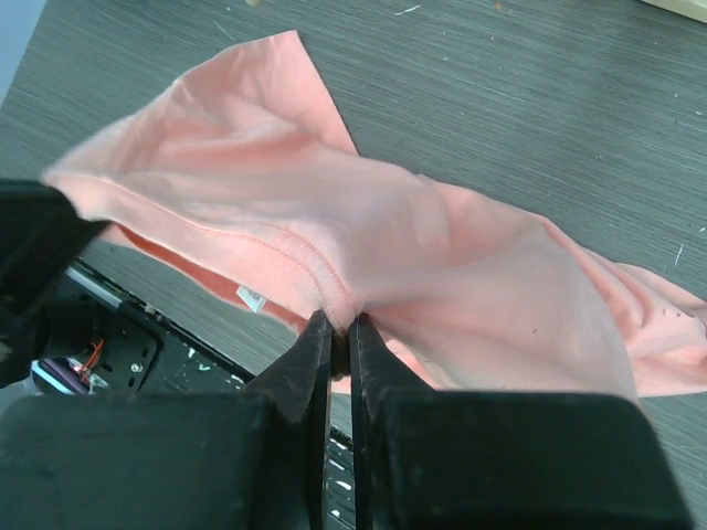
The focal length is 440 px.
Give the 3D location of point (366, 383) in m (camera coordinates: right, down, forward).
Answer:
(0.004, 0.022, 0.085)

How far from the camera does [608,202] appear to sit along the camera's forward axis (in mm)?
349

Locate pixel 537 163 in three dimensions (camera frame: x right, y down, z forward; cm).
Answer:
(16.0, -9.0, 36.4)

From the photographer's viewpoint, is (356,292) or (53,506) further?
(356,292)

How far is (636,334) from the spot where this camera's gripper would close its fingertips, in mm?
272

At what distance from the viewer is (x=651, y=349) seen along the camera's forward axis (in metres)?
0.315

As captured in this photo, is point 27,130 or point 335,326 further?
point 27,130

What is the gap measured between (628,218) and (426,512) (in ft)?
1.269

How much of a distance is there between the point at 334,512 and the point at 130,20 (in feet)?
1.843

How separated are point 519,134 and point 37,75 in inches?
21.89

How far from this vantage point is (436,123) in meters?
0.388

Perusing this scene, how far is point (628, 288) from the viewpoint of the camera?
328 millimetres

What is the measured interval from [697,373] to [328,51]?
41.2 centimetres

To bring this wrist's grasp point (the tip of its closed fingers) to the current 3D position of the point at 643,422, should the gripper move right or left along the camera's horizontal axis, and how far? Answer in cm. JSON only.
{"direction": "right", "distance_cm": 2.5}

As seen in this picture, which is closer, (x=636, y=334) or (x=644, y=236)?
(x=636, y=334)

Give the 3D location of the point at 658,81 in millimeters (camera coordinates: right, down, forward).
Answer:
(249, -151, 344)

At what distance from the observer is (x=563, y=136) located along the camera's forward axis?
36.0 cm

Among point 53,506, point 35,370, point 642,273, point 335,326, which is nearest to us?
point 53,506

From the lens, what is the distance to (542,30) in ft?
1.209

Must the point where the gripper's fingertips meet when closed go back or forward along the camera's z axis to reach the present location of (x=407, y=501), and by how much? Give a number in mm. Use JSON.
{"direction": "back", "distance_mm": 116}

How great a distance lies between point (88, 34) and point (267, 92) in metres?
0.263

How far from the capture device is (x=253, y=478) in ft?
0.126

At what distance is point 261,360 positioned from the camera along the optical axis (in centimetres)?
42.0

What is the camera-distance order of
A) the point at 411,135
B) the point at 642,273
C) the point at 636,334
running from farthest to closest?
1. the point at 411,135
2. the point at 642,273
3. the point at 636,334

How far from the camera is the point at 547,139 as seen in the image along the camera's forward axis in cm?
36.3

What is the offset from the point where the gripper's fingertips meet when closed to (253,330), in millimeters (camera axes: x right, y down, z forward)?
(-89, 41, 274)

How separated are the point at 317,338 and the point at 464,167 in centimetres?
30.6
